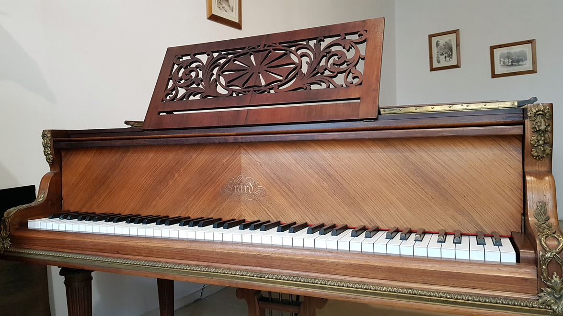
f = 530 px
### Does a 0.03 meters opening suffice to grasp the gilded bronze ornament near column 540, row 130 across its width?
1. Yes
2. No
2.

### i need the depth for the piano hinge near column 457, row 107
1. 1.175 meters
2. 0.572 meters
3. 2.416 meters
1.

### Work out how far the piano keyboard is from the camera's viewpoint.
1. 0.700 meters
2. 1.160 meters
2.

